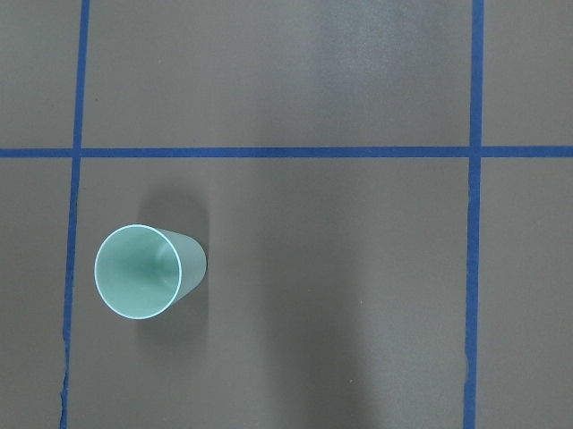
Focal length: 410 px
If I'm looking through this camera, how far away is the surface at (461, 227)? Tell me briefly. -> Around 0.374 m.
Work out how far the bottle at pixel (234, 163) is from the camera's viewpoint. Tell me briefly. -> I can't tell, because I don't see any bottle.
Depth reading at the surface at (49, 21)? Tell me briefly. -> I'd estimate 0.457 m.
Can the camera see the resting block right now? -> Nope
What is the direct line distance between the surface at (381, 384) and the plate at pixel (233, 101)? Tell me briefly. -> I don't see the plate anywhere in the frame.
how about the green cup at pixel (147, 271), is it farther than 0.19 m from the camera -> Yep
